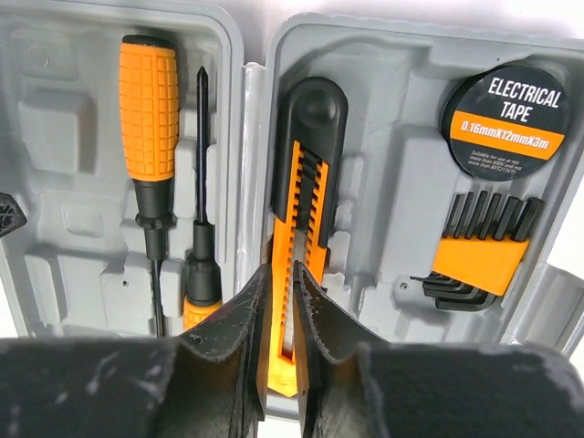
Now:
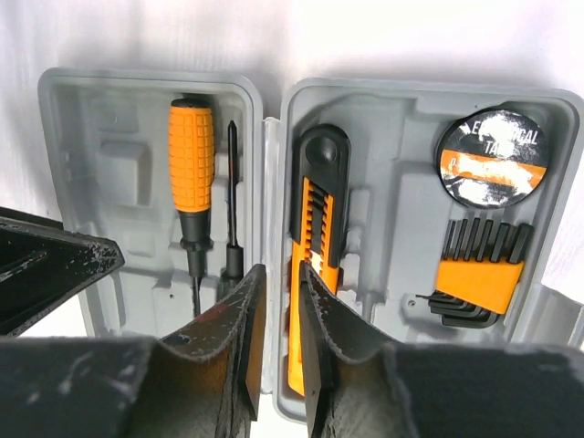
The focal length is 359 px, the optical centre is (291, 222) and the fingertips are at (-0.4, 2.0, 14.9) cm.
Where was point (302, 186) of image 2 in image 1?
[291, 151]
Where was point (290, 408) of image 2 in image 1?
[270, 404]
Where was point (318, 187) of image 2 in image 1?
[310, 153]
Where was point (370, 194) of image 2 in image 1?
[365, 163]
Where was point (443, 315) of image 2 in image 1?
[437, 298]
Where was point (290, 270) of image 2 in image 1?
[271, 250]
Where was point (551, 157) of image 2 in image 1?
[571, 122]
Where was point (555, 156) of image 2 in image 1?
[575, 122]
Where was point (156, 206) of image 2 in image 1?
[103, 174]
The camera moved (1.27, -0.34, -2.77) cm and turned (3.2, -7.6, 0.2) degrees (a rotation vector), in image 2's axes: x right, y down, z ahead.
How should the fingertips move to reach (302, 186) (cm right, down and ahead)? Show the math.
Match in image 1: (291, 151)
Lens distortion: small
Corrected for the turn = (291, 151) rotated by (-3.2, 7.6, -0.2) degrees = (338, 171)
Shift in x = 338 - 302 = 36 px
Pixels from centre = 338 - 291 = 47 px
Depth = (focal length * move right - pixels from centre * move ahead) / shift = (359 * 1.27 - 47 * (-2.77)) / 36 = (455.93 - (-130.19)) / 36 = 586.12 / 36 = 16.3 cm
Right of the camera = (x - centre x) * depth / focal length = (302 - 291) * 16.3 / 359 = 0.5 cm
Down from the camera = (y - centre y) * depth / focal length = (186 - 222) * 16.3 / 359 = -1.6 cm
Offset = (right, down, depth) - fingertips = (0.5, -1.6, 16.3) - (-0.4, 2.0, 14.9) = (0.9, -3.6, 1.4) cm
Would the fingertips close on that exact spot? no
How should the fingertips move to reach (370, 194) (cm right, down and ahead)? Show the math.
Match in image 1: (365, 163)
Lens distortion: small
Corrected for the turn = (365, 163) rotated by (-3.2, 7.6, -0.2) degrees = (415, 181)
Shift in x = 415 - 370 = 45 px
Pixels from centre = 415 - 291 = 124 px
Depth = (focal length * move right - pixels from centre * move ahead) / shift = (359 * 1.27 - 124 * (-2.77)) / 45 = (455.93 - (-343.48)) / 45 = 799.41 / 45 = 17.8 cm
Right of the camera = (x - centre x) * depth / focal length = (370 - 291) * 17.8 / 359 = 3.9 cm
Down from the camera = (y - centre y) * depth / focal length = (194 - 222) * 17.8 / 359 = -1.4 cm
Offset = (right, down, depth) - fingertips = (3.9, -1.4, 17.8) - (-0.4, 2.0, 14.9) = (4.3, -3.4, 2.9) cm
Would the fingertips close on that exact spot? no
